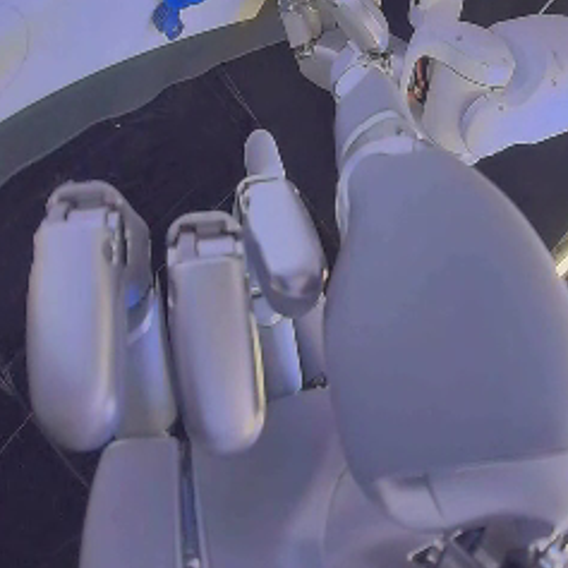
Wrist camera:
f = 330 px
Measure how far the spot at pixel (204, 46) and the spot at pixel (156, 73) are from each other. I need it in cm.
Around 6.8 cm, point to point.
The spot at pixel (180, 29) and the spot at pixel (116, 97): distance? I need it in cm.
Just about 9.7 cm.
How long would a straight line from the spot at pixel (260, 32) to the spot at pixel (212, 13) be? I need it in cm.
The distance is about 15.1 cm.
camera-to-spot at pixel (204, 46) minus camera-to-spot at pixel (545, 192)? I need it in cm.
Just about -53.9 cm.
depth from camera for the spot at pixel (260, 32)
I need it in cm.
The spot at pixel (260, 32) sits about 41.0 cm away.
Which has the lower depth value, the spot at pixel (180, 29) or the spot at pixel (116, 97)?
Closer: the spot at pixel (180, 29)
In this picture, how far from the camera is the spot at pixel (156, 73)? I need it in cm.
About 30.0 cm.
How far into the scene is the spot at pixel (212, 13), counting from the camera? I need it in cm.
About 28.2 cm.
